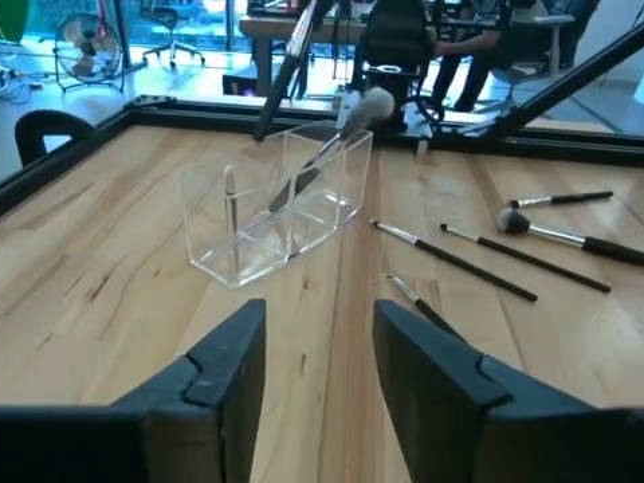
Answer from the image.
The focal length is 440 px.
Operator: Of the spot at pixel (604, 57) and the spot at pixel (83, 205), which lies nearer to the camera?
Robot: The spot at pixel (83, 205).
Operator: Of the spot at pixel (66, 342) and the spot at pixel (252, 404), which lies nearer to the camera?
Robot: The spot at pixel (252, 404).
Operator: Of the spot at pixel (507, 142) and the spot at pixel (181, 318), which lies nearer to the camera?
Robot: The spot at pixel (181, 318).
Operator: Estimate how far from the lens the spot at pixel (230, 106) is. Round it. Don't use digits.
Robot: Sixty-six centimetres.
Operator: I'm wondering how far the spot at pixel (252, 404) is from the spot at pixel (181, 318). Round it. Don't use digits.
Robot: Twenty-three centimetres.
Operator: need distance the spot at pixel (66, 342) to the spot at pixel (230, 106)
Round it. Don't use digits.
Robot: Forty-eight centimetres.
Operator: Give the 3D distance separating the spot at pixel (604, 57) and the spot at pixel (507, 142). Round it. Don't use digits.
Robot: Thirteen centimetres.
